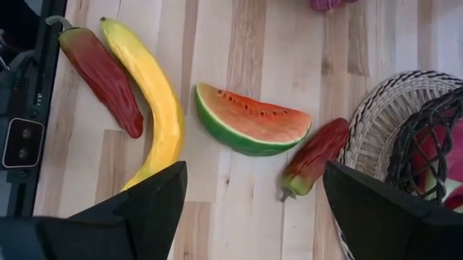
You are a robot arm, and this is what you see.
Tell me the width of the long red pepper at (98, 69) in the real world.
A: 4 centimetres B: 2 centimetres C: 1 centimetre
A: 4 centimetres
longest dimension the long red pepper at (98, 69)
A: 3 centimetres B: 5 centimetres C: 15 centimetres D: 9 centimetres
C: 15 centimetres
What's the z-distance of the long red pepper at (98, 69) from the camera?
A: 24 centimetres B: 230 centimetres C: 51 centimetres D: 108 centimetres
A: 24 centimetres
